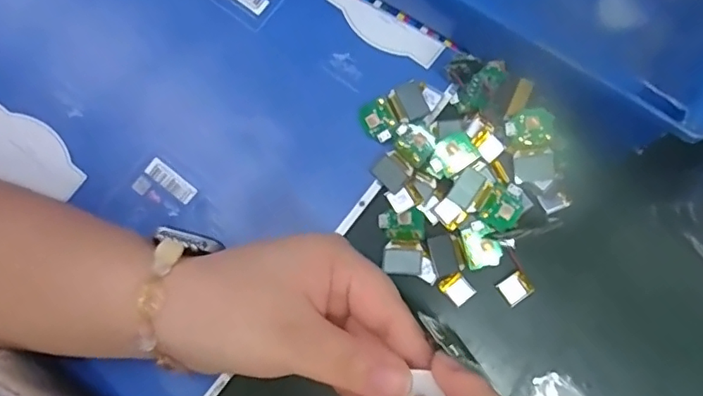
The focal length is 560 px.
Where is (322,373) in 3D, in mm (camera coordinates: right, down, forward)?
(-12, 70, 225)

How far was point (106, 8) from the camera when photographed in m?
0.352

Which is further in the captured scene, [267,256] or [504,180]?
[504,180]

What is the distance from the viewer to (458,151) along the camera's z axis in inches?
12.18

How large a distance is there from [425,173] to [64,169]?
211mm

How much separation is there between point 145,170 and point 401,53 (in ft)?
0.544

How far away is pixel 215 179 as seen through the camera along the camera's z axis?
32.7 cm

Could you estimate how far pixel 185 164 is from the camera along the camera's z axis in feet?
1.086

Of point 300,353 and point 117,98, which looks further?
point 117,98

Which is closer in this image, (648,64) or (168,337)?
(168,337)

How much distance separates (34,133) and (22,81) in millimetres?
39

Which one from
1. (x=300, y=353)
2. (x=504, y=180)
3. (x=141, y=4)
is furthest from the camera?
(x=141, y=4)

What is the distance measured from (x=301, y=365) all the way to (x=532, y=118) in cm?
18.2

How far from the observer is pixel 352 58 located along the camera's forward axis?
33.5 centimetres

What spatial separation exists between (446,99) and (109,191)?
203 millimetres

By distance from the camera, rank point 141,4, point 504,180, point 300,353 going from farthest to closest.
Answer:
point 141,4 > point 504,180 > point 300,353

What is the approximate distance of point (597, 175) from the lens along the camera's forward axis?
33.1cm

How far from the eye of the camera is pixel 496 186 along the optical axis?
309mm

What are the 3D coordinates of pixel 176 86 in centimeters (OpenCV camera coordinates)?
(-10.6, -6.8, 34.1)

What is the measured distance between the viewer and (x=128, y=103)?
34.2 centimetres

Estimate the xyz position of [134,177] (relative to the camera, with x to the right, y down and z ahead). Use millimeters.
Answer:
(-127, -12, 330)

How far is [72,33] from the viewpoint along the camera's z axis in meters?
0.350
